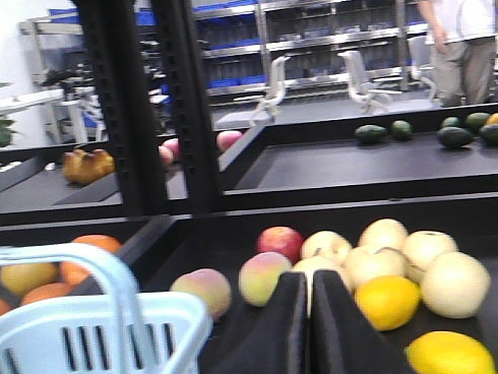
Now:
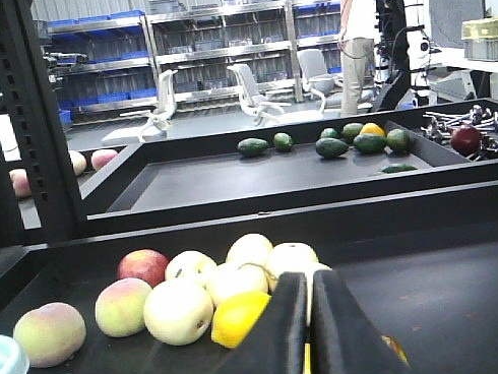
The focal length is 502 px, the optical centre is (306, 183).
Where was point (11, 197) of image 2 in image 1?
[159, 169]
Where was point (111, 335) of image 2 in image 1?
[253, 305]
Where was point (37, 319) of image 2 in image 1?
[192, 282]
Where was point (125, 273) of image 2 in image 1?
[265, 247]
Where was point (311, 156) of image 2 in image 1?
[432, 145]
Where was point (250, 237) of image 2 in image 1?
[385, 222]
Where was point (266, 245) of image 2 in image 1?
[402, 231]
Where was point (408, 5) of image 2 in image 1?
out of view
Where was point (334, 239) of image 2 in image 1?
[468, 231]
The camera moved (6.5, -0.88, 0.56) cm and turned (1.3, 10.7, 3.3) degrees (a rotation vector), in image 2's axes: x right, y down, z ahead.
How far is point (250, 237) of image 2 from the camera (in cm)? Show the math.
Same point in image 1: (385, 222)
Lens distortion: small
Without the rotation = (385, 222) rotated by (-1.3, -10.7, -3.3) degrees = (293, 231)
Shift in x = 293 - 250 = 43 px
Pixels from centre = 293 - 306 = -13 px
Depth = (focal length * move right - pixels from centre * move ahead) / shift = (502 * 6.5 - (-13) * 0.56) / 43 = (3263 - (-7.28)) / 43 = 3270.28 / 43 = 76.1 cm
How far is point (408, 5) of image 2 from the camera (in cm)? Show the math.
Same point in image 1: out of view, so can't triangulate
Depth by eye ≈ 234.1 cm
